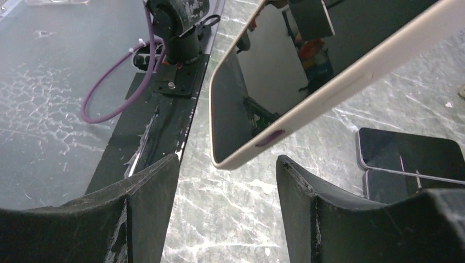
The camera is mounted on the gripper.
Looking at this frame, should the TCP go left to align with the beige case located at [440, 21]? Yes or no?
no
How far are you from the phone located at [421, 156]? Measure from the fingertips. In m, please. Number only.
0.341
